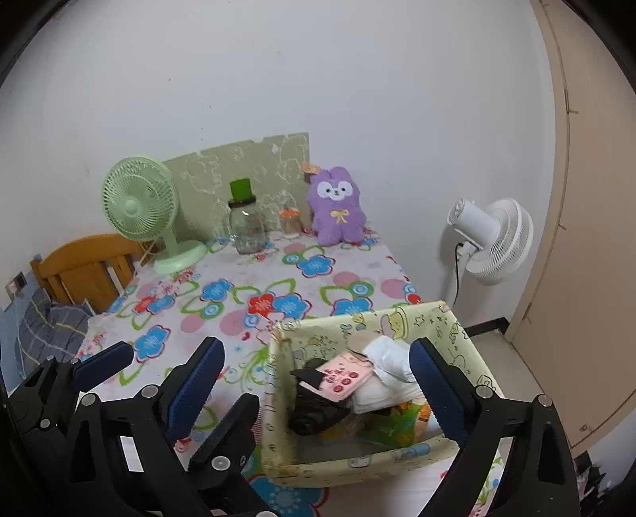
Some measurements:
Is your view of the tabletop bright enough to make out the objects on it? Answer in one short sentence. Yes, the tabletop is well lit and its objects are easy to make out.
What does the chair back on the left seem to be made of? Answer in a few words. It looks like wood
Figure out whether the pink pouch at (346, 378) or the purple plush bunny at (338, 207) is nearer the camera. It's the pink pouch.
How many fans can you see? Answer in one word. Two
